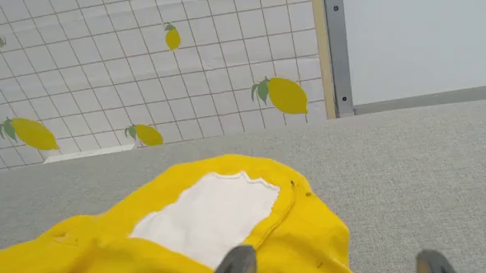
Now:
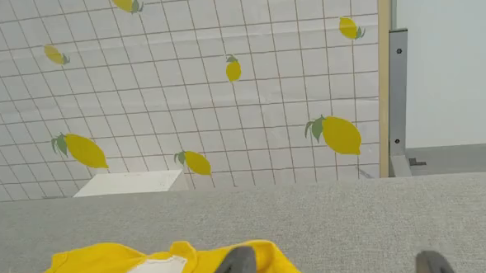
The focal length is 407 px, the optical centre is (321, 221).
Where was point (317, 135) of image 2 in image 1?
[263, 97]
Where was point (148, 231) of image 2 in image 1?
[96, 181]
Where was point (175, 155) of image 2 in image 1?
[125, 130]
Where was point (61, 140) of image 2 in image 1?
[8, 125]
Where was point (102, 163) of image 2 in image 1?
[53, 145]
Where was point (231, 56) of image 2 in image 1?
[169, 24]
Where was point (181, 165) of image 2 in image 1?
[132, 139]
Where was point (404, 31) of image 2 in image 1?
out of view
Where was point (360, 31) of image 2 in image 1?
out of view
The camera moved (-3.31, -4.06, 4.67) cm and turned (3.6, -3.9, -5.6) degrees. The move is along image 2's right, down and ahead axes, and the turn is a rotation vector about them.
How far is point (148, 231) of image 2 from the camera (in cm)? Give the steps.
In image 1: (96, 181)
Lens distortion: small
Without the rotation = (96, 181) rotated by (-3.6, 3.9, 5.6) degrees = (136, 188)
Parallax in y = 188 - 231 = -43 px
Pixels from centre = 188 - 221 = -33 px
Depth = (focal length * move down - pixels from centre * move ahead) / parallax = (407 * (-4.06) - (-33) * 4.67) / (-43) = (-1652.42 - (-154.11)) / (-43) = -1498.31 / (-43) = 34.8 cm
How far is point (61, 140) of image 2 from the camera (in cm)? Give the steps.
In image 1: (8, 125)
Lens distortion: too large to triangulate
Depth ≈ 90.3 cm
